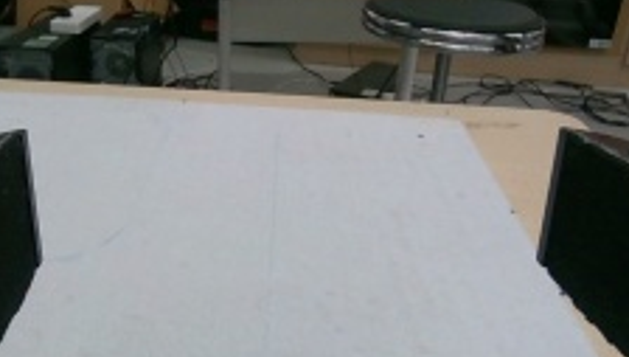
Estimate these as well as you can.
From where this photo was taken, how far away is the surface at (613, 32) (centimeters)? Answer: 258.6cm
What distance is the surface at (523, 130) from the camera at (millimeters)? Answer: 488mm
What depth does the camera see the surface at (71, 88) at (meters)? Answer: 0.494m
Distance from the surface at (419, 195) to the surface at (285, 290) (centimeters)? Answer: 11.5cm
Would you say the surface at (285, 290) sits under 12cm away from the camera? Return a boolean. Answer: false
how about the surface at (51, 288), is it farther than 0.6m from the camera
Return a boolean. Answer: false
